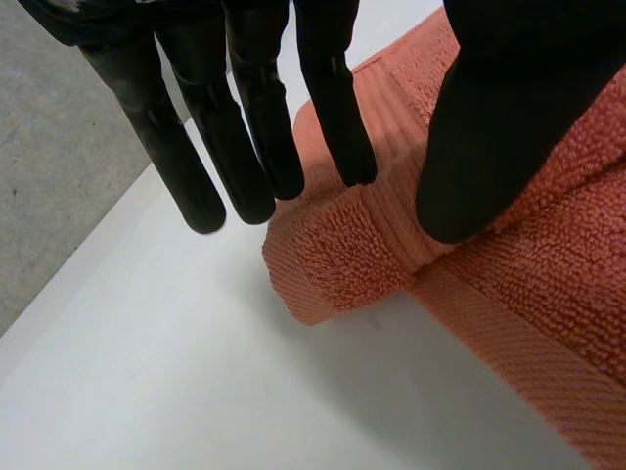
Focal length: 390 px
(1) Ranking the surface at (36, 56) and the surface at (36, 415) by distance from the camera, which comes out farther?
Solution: surface at (36, 56)
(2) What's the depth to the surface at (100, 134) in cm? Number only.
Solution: 52.9
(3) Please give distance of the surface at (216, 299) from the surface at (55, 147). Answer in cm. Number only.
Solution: 42.3
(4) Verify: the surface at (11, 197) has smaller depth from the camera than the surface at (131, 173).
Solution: Yes
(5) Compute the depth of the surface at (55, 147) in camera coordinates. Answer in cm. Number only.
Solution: 50.0
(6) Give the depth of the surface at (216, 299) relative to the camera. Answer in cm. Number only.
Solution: 22.5
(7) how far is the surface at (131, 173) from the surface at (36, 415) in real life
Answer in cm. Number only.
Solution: 37.0
